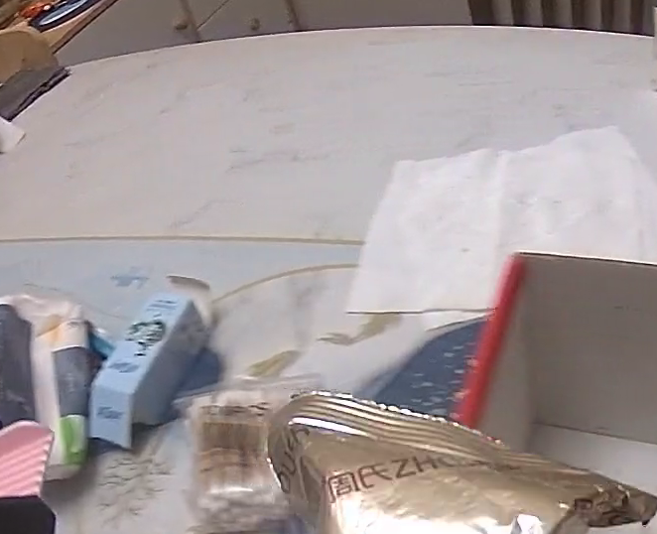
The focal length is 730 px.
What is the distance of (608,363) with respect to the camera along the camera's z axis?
0.276 meters

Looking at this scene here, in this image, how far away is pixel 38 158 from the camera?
695 mm

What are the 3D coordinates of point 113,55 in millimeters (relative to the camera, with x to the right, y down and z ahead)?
(-299, -303, 973)

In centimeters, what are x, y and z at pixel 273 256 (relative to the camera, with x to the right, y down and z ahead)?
(-3.5, -0.7, 46.7)

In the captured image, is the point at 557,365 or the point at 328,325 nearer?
the point at 557,365

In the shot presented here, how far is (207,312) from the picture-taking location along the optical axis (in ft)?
1.405

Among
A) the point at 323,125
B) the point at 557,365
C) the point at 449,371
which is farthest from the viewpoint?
the point at 323,125

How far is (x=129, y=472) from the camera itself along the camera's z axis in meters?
0.373

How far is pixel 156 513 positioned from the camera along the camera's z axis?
348 millimetres

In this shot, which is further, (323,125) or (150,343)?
(323,125)

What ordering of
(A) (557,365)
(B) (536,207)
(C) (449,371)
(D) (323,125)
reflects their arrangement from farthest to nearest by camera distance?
1. (D) (323,125)
2. (B) (536,207)
3. (C) (449,371)
4. (A) (557,365)

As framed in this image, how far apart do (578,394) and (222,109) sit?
0.442m

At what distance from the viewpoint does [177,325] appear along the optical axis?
0.402m

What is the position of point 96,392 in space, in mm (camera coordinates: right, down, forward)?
(-126, 63, 382)

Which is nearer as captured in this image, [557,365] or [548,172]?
[557,365]

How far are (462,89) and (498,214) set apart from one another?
0.538ft

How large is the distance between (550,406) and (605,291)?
7.2 centimetres

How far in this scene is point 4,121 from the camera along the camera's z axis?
0.752m

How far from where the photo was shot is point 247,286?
45.4cm

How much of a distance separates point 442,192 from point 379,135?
9.4cm

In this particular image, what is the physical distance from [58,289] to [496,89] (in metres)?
0.355

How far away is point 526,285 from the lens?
26.5 centimetres
